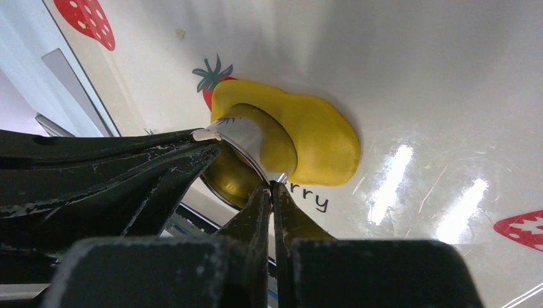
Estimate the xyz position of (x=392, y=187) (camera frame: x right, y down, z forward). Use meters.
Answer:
(0.058, 0.016, 0.136)

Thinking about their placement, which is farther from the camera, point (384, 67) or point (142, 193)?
point (142, 193)

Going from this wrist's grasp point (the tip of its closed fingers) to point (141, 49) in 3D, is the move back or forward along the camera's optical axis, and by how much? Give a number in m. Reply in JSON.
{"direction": "forward", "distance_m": 0.042}

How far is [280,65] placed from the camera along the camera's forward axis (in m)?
0.13

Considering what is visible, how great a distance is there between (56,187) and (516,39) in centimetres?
15.8

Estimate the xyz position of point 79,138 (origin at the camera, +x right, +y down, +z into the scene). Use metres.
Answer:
(-0.092, -0.008, 0.129)

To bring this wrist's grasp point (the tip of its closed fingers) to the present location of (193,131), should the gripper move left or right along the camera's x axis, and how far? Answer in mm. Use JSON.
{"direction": "left", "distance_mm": 45}

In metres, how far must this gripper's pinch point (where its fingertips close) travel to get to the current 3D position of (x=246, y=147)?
0.03

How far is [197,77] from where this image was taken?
0.17 m

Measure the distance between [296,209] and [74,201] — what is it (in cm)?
8.6

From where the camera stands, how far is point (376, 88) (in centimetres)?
10.8

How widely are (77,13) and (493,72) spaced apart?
259 mm

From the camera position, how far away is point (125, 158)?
129mm

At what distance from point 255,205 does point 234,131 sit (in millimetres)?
46

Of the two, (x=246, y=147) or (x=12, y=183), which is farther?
(x=246, y=147)

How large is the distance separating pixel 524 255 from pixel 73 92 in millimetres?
449

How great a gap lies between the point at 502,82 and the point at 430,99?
0.02 meters

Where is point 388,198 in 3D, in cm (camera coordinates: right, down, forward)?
(5.9, 2.2, 14.2)

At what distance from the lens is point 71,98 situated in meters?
0.37

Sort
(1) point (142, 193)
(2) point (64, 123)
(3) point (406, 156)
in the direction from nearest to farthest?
(3) point (406, 156), (1) point (142, 193), (2) point (64, 123)

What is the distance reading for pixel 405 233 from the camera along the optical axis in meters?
0.15

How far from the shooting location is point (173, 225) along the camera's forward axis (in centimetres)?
46.1

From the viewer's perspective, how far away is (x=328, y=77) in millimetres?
118

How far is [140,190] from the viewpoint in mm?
140

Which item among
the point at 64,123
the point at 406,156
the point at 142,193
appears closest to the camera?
the point at 406,156

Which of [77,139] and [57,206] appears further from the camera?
[77,139]

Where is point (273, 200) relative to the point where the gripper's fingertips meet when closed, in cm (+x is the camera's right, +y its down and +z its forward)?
(0.0, 0.3, -2.9)
